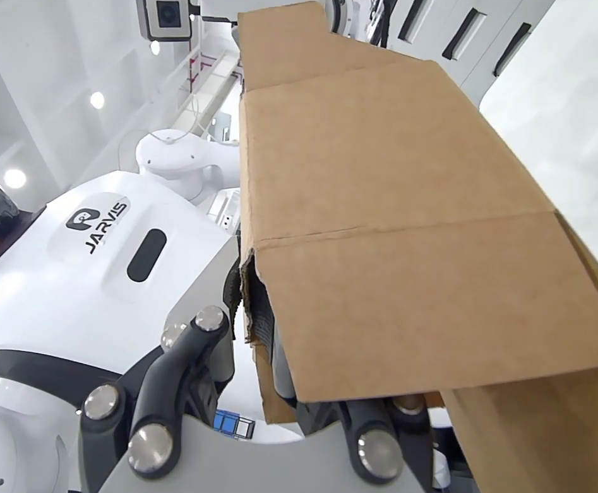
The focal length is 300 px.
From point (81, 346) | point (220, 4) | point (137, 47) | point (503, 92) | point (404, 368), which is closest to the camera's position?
point (404, 368)

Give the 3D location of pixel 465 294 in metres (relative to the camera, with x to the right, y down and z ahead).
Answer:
(0.040, 0.012, 0.076)

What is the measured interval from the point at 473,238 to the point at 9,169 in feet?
16.378

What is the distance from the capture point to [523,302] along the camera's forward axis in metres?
0.075

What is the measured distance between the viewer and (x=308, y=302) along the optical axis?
75mm

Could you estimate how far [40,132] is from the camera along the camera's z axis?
346.0cm

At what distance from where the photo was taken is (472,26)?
0.690 meters

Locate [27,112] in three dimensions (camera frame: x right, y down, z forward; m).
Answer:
(-3.298, -1.633, 3.273)

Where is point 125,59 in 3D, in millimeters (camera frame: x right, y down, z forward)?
(-2561, -2750, 4157)

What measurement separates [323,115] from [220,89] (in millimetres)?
6241

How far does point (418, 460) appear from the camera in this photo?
0.209ft

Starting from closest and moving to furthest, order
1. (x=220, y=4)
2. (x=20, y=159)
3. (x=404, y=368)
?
(x=404, y=368), (x=220, y=4), (x=20, y=159)

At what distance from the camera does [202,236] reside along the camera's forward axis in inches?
15.26

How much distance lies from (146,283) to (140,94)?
5.420 meters

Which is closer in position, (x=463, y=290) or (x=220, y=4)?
(x=463, y=290)

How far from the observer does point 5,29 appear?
284.3 centimetres

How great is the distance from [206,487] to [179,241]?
0.341m

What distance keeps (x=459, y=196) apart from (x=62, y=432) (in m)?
0.417

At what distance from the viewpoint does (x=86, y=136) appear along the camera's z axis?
400.4cm

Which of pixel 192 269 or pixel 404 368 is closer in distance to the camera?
pixel 404 368

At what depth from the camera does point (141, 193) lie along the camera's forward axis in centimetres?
35.3

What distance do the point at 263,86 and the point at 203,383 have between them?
0.103 m

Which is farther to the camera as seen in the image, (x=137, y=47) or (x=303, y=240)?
(x=137, y=47)
